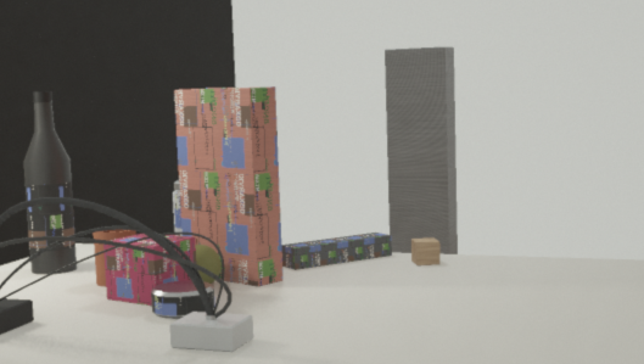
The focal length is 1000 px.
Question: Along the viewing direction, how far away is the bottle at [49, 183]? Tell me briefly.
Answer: About 1.63 meters.

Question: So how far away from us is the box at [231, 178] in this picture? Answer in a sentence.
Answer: I'd say 1.51 meters.

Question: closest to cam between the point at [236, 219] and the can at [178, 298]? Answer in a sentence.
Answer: The can at [178, 298] is nearer the lens.

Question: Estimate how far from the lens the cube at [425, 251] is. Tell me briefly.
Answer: 1.62 meters.

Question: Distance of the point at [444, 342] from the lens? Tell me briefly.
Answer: Looks like 1.16 meters.

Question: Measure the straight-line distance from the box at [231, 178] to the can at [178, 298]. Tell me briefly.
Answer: Looks like 0.26 meters.

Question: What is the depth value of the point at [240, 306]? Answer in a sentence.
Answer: Its depth is about 1.38 meters.

